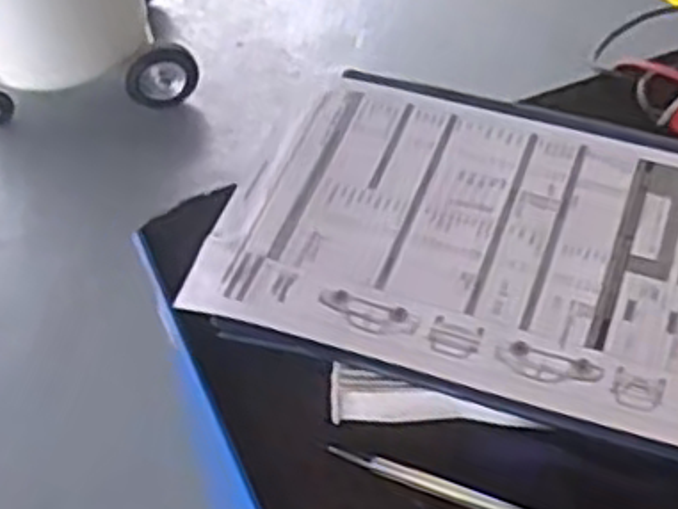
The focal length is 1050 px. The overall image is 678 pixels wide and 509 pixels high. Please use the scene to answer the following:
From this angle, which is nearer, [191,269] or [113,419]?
[191,269]

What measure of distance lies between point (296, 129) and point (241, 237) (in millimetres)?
103

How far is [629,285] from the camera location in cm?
63.5

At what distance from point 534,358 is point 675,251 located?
0.121 m

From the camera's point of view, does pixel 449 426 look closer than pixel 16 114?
Yes

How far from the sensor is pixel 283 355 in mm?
628

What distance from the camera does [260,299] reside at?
2.121ft

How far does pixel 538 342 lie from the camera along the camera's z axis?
0.615 metres

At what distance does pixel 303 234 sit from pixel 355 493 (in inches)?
6.81

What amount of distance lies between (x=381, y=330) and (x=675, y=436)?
0.587 ft

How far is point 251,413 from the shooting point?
62.4cm

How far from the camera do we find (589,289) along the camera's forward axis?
63.5 centimetres

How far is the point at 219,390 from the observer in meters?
0.637

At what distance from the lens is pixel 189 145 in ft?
8.113

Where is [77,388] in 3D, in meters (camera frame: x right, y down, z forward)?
(-0.428, 0.220, 1.759)

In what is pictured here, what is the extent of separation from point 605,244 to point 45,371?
4.308 ft

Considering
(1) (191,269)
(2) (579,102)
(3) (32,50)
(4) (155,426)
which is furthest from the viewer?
(3) (32,50)

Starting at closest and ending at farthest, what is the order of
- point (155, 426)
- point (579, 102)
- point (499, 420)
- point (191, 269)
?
point (499, 420)
point (191, 269)
point (579, 102)
point (155, 426)

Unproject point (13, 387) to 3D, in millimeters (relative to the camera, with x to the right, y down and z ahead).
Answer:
(-550, 225, 1825)

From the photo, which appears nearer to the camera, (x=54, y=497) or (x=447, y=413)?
(x=447, y=413)

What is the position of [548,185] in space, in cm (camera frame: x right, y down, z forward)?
(13.9, -4.5, 68.8)

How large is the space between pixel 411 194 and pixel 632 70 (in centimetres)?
25.7

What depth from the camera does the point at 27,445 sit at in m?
1.782
